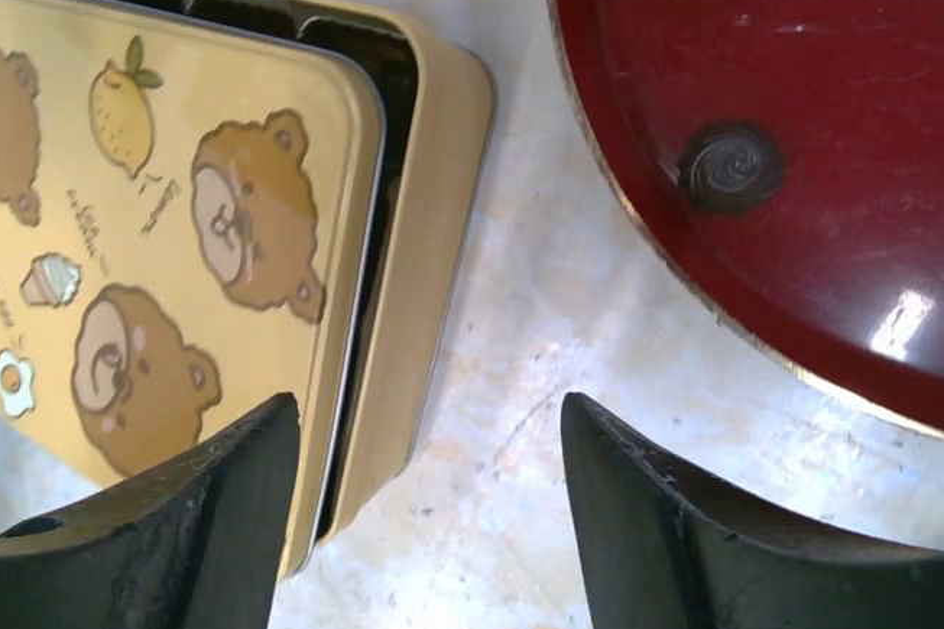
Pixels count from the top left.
[request] If only the left half of the picture were blacked out, would the lid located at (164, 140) be mostly blacked out too?
[reply] Yes
[request] Want the lid farther from the image centre? Push it from which side, left or right?
[reply] Right
